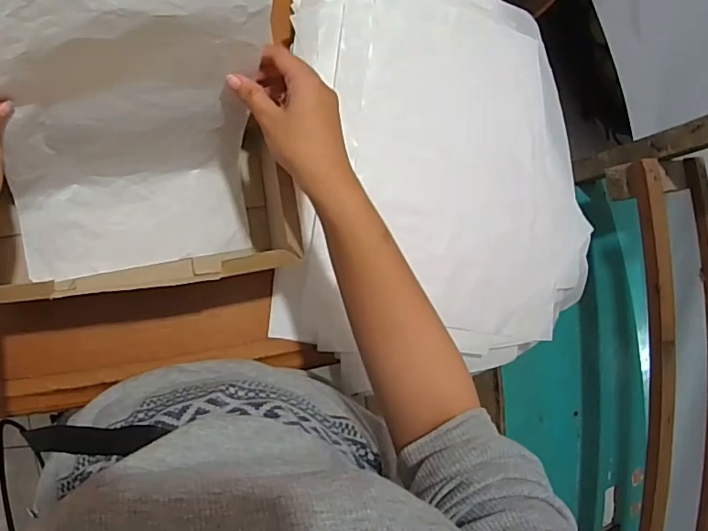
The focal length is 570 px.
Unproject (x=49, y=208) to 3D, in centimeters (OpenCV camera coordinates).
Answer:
(-27.0, -5.1, 45.0)

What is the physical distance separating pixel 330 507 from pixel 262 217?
33.9 centimetres

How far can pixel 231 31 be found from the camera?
361mm

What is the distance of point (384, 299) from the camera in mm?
401

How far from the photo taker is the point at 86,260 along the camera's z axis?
46.7 centimetres

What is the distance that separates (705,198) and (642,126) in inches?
6.58

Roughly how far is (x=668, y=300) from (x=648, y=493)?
25.4cm

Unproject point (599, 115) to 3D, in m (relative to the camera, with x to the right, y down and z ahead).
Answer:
(0.810, -0.450, 1.635)

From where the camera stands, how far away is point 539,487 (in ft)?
1.041

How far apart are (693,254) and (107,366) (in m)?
0.823

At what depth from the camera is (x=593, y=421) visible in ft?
2.843

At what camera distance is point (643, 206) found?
0.652 m

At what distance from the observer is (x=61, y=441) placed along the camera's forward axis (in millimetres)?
434

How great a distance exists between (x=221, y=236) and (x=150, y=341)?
0.122m

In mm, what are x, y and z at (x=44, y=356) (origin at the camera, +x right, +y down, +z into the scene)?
(-285, 89, 466)

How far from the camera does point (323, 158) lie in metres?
0.394

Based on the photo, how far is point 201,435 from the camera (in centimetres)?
33.2
